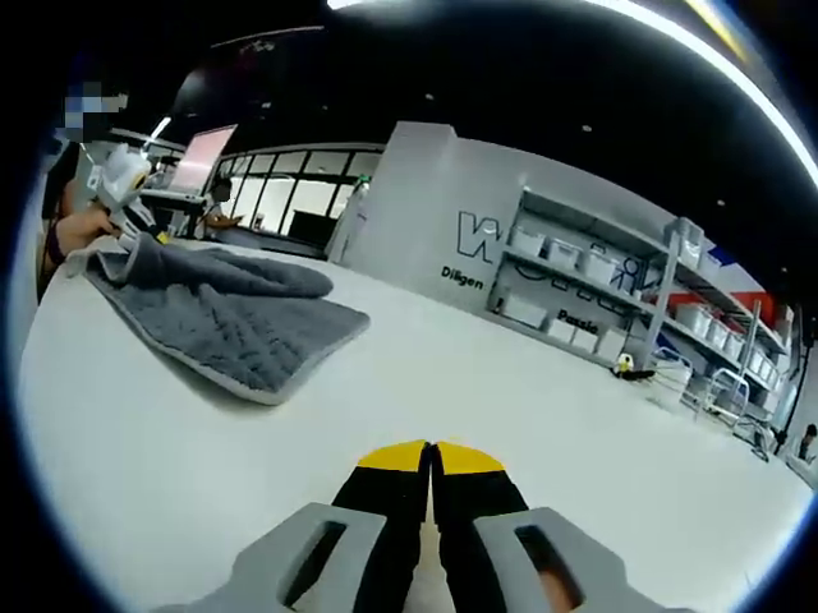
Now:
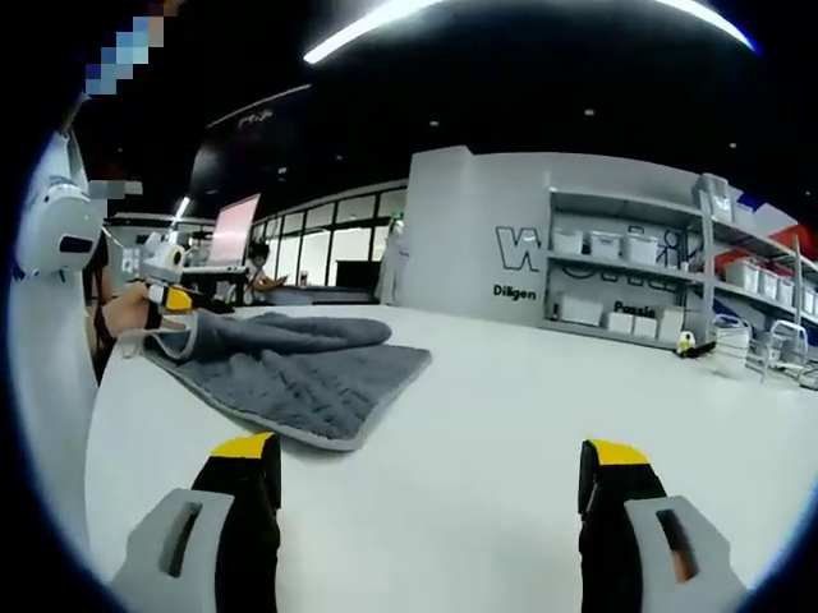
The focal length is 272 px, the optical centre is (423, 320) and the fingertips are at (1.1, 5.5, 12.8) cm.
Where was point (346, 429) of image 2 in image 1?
[270, 381]
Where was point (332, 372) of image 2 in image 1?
[266, 318]
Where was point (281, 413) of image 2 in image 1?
[206, 352]
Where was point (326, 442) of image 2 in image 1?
[246, 391]
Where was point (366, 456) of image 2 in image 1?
[285, 413]
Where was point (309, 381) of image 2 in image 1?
[241, 323]
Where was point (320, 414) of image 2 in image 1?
[246, 361]
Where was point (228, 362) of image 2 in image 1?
[164, 292]
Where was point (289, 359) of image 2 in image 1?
[225, 298]
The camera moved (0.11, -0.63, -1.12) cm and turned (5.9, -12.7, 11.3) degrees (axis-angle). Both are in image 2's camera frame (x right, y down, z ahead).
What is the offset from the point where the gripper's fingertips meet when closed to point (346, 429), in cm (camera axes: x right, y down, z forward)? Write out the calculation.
Match in image 1: (270, 381)
Lens distortion: too large to triangulate
Depth ~ 16.8 cm
Right of the camera ~ -5.2 cm
Down from the camera ~ 7.4 cm
Offset = (right, down, depth) - fingertips = (-5.2, 7.4, 16.8) - (1.1, 5.5, 12.8) = (-6.3, 1.9, 4.0) cm
Between the fingers? no
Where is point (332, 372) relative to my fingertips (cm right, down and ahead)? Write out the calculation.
Match in image 1: (266, 318)
Lens distortion: too large to triangulate
Depth ~ 27.6 cm
Right of the camera ~ -9.7 cm
Down from the camera ~ 5.6 cm
Offset = (right, down, depth) - fingertips = (-9.7, 5.6, 27.6) - (1.1, 5.5, 12.8) = (-10.8, 0.1, 14.8) cm
Between the fingers? no
